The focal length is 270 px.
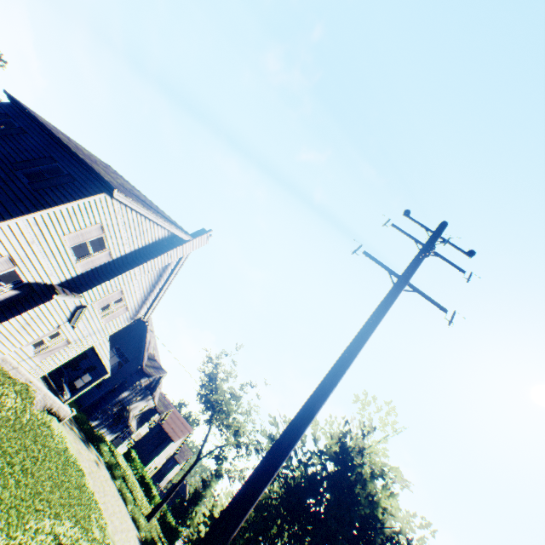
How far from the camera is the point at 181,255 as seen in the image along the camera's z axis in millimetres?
17812

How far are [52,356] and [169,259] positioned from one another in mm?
8364

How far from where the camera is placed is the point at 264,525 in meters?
4.55

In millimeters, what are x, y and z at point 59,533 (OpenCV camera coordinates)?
(-8849, 10828, 11305)

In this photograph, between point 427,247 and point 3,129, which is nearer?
point 427,247

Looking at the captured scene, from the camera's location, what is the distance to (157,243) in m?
16.4

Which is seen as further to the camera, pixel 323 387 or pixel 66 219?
pixel 66 219

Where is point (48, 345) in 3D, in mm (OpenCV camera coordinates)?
(-12202, 3974, 14875)

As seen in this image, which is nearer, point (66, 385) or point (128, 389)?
point (66, 385)

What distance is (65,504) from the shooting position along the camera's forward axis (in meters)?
13.2

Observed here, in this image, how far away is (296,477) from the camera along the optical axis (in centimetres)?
550

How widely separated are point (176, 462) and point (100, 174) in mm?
81940

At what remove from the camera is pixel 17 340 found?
40.9 ft

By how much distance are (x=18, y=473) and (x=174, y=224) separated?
1291 cm

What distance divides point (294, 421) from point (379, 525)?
4.16 metres

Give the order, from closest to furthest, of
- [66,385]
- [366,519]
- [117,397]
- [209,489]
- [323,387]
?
[323,387] → [366,519] → [66,385] → [117,397] → [209,489]

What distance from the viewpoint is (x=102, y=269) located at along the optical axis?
14445 millimetres

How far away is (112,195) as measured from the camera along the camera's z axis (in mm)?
12023

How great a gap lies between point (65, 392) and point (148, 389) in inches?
417

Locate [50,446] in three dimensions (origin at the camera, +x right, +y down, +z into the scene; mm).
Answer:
(-12618, 9905, 15500)

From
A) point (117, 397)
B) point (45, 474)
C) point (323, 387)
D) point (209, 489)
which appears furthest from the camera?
point (209, 489)

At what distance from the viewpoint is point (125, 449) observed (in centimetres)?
4106

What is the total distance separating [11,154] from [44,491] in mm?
15128
